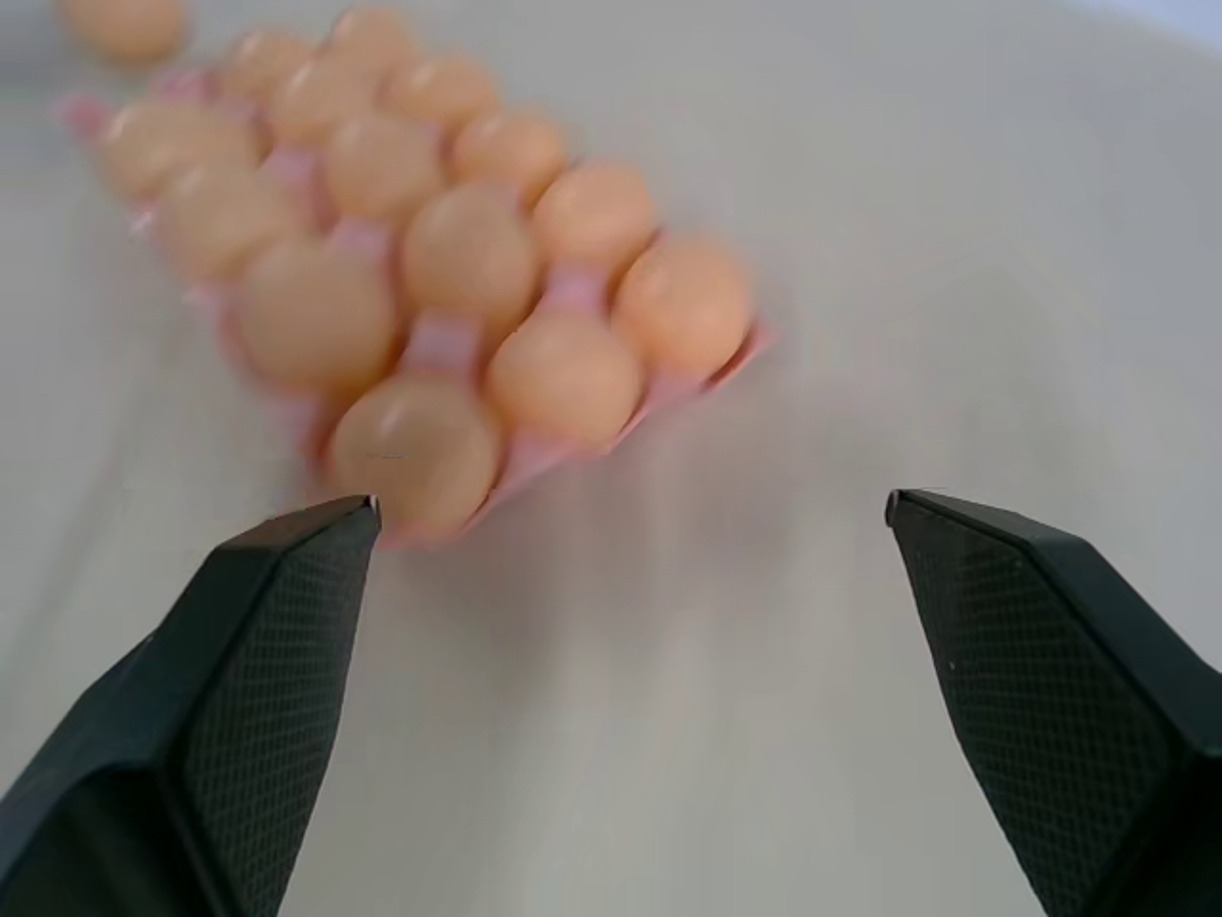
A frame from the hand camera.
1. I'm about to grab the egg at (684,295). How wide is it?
3.7 centimeters
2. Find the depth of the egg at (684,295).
19.8 centimeters
